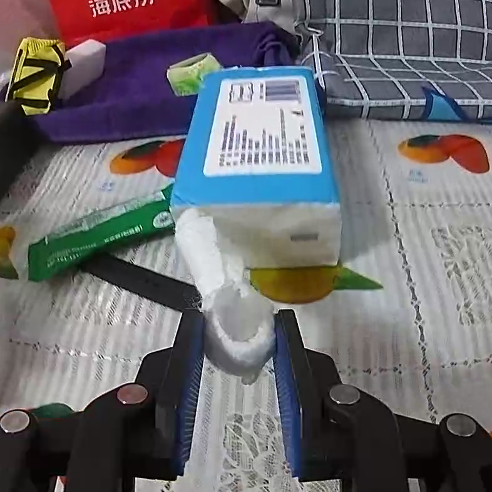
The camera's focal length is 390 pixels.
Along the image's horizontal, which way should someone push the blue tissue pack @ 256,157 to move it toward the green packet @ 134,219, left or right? left
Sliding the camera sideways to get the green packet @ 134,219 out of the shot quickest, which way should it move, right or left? right
